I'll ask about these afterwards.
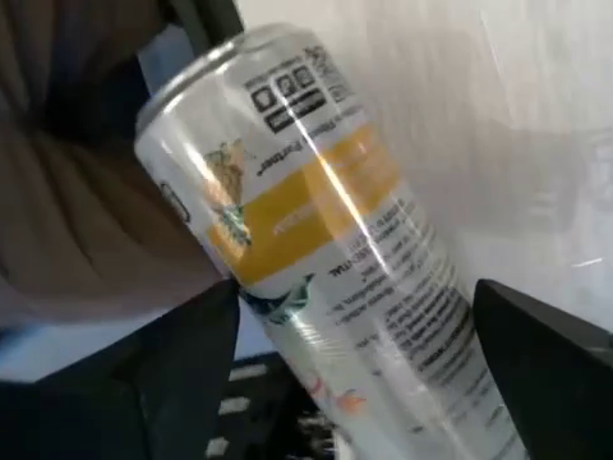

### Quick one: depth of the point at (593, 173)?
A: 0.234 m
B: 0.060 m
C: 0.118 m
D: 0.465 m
C

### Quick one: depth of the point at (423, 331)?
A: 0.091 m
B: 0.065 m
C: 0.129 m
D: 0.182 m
A

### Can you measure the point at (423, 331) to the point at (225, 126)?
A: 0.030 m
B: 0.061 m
B

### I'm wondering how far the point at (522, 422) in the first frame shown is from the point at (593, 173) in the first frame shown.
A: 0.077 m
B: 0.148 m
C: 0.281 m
A

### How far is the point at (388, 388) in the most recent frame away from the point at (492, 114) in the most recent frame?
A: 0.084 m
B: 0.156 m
A

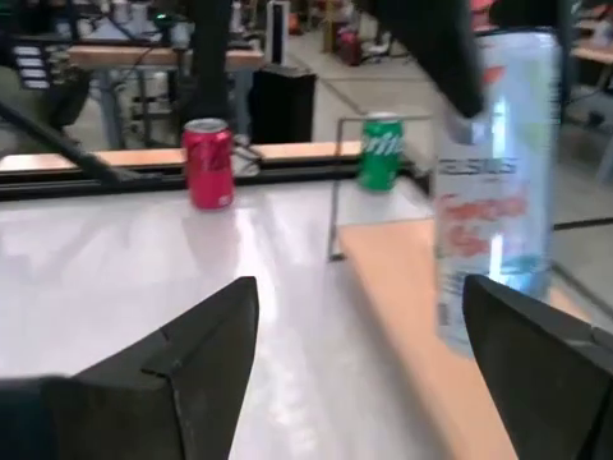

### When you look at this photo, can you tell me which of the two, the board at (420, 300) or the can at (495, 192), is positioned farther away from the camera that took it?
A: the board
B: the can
A

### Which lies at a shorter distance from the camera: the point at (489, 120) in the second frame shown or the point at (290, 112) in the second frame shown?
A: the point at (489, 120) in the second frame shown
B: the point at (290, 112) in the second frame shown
A

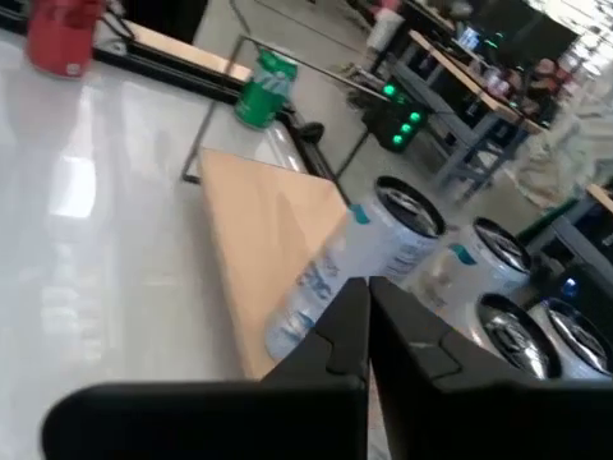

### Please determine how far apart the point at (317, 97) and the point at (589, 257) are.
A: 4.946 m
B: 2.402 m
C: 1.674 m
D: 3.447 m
B

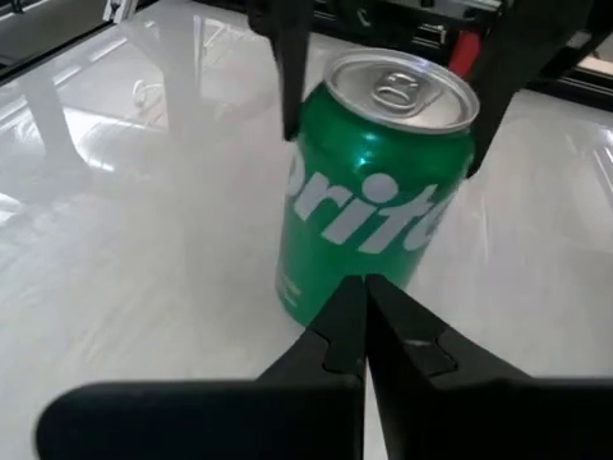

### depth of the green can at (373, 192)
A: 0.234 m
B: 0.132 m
B

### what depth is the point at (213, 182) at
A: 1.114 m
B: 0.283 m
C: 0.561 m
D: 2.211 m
B

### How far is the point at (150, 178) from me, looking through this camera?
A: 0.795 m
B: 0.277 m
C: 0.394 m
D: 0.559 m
B

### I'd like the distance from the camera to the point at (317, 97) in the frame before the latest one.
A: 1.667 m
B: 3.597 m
B

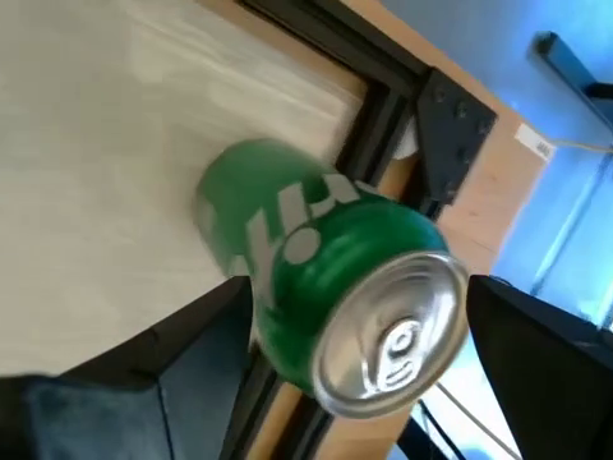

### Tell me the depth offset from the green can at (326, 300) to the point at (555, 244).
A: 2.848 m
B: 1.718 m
B

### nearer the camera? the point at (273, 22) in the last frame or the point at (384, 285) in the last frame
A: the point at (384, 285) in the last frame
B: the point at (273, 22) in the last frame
A

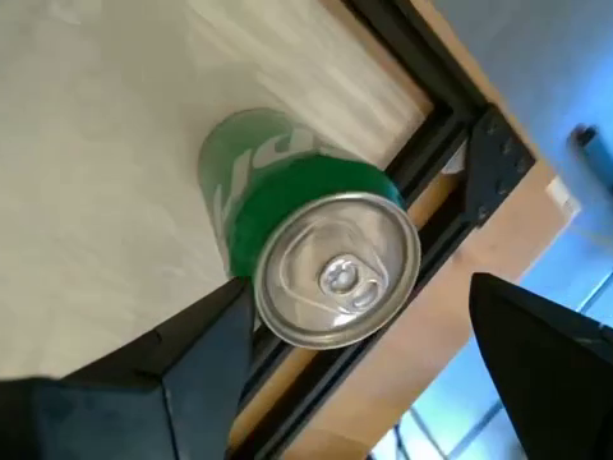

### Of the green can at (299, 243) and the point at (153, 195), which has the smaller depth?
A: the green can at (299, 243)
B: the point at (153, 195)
A

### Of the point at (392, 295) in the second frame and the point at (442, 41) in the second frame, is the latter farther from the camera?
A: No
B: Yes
A

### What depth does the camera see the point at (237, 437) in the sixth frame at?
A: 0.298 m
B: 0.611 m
A

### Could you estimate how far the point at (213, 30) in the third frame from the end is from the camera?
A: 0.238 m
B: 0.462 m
B

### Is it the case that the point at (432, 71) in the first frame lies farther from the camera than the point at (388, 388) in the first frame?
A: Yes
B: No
A

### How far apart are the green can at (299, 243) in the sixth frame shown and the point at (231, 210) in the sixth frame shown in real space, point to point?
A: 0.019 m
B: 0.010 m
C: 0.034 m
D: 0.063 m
C

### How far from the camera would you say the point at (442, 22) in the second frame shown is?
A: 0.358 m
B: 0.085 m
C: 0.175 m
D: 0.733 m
C

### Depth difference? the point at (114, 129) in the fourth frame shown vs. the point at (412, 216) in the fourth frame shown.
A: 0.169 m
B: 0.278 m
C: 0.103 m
A

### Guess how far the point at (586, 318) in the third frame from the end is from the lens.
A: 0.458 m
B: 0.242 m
B

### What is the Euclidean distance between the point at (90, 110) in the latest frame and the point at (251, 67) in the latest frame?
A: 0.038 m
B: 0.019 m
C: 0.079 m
C

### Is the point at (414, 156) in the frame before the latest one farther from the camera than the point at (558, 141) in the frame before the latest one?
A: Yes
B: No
B

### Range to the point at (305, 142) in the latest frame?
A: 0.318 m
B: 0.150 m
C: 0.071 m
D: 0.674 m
B

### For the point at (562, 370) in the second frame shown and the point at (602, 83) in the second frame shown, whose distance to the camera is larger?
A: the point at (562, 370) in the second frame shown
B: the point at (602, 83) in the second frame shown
B

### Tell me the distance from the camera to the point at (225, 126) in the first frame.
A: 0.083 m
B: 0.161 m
A

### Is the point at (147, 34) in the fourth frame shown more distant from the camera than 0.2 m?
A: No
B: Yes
B

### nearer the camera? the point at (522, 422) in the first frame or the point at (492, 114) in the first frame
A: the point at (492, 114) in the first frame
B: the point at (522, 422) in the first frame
B

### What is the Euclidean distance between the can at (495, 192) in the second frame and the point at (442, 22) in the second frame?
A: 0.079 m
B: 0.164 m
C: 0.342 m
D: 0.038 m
A

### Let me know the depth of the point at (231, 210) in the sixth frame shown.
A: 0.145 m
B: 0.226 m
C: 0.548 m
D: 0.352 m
A

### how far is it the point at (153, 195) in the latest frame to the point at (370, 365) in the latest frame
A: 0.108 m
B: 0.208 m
B

